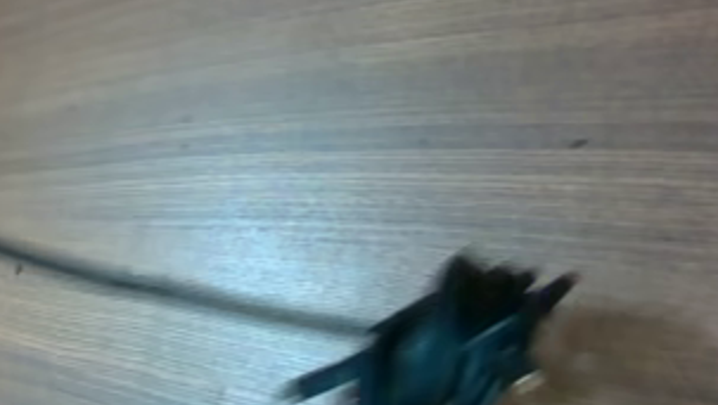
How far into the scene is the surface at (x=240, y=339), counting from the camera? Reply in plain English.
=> The surface at (x=240, y=339) lies at roughly 16.4 inches from the camera.
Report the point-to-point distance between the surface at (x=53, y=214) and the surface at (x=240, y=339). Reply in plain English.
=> The real-world distance between the surface at (x=53, y=214) and the surface at (x=240, y=339) is approximately 8.3 inches.
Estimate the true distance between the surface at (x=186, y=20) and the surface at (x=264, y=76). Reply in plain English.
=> Taking depth into account, the surface at (x=186, y=20) and the surface at (x=264, y=76) are 4.0 inches apart.
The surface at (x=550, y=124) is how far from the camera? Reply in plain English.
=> The depth at the surface at (x=550, y=124) is 15.0 inches.
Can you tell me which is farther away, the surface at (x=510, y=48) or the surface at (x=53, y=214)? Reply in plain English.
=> Between the surface at (x=510, y=48) and the surface at (x=53, y=214), the object deeper in the scene is the surface at (x=53, y=214).
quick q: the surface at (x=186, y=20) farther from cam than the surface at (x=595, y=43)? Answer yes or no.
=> Yes
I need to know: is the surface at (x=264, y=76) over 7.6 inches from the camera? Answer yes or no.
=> Yes
